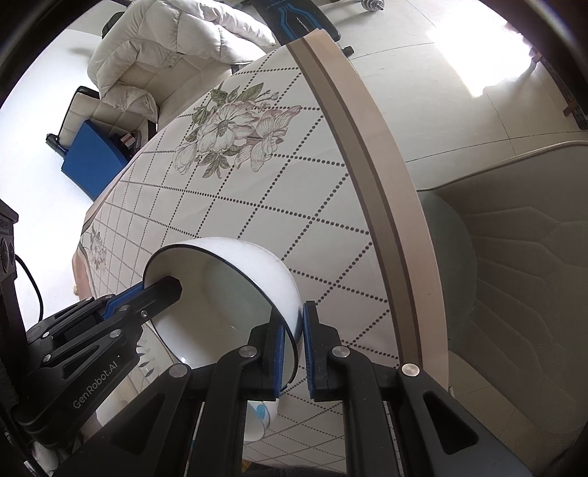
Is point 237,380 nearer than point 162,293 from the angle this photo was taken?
Yes

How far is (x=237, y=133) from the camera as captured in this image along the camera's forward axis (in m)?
0.23

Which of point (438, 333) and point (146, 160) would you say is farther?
point (146, 160)

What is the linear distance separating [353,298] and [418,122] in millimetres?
895

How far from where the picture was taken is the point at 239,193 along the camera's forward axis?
241mm

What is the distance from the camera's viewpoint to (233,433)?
4.3 cm

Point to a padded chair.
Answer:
(515, 257)

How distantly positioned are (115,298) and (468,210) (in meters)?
0.51

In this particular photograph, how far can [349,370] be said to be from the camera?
6.8cm

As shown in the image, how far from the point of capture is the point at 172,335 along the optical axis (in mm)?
143

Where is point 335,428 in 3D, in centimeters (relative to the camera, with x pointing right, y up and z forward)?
(5.9, -24.5, 23.4)

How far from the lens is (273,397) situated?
65 mm

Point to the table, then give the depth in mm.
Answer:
(294,205), 219 mm

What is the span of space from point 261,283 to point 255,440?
233mm

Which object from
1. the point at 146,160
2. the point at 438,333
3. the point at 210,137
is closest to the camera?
the point at 438,333

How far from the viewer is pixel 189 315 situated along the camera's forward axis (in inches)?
6.16

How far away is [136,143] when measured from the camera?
2.507ft

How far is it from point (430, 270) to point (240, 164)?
0.22m

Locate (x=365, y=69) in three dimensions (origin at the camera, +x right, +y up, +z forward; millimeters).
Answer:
(334, 827, 751)
